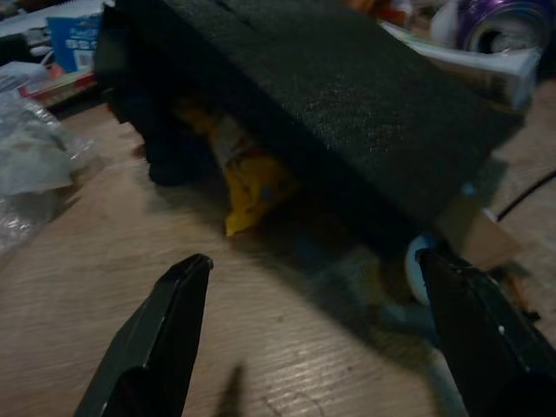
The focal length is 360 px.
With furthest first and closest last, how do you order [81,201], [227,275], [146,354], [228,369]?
[81,201]
[227,275]
[228,369]
[146,354]

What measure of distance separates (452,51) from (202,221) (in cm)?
19.9

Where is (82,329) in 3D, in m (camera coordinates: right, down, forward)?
(-0.084, 0.051, 0.147)

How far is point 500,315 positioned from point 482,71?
20.0 centimetres

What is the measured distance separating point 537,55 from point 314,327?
22.2 centimetres

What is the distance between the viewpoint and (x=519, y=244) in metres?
0.137

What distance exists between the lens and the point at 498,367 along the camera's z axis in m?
0.068

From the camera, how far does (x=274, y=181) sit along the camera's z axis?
16.7 centimetres

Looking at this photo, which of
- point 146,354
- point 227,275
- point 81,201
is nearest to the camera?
point 146,354

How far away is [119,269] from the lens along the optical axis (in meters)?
0.168

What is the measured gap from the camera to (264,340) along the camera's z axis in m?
0.136

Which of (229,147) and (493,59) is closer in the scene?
(229,147)

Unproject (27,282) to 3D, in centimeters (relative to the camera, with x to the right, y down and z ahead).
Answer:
(-12.2, 3.6, 16.6)

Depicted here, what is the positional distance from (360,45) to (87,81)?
254mm

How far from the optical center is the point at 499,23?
0.762 ft

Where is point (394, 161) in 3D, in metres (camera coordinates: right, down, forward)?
(0.038, -0.016, 0.118)

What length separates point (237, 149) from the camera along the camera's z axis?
0.169 meters

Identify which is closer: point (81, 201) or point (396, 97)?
point (396, 97)

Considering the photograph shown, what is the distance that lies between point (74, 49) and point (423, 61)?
320mm

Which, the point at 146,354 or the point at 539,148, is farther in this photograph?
the point at 539,148

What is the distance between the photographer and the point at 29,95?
281 millimetres

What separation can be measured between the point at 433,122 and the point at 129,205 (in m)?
0.164

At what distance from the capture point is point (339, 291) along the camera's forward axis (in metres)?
0.148
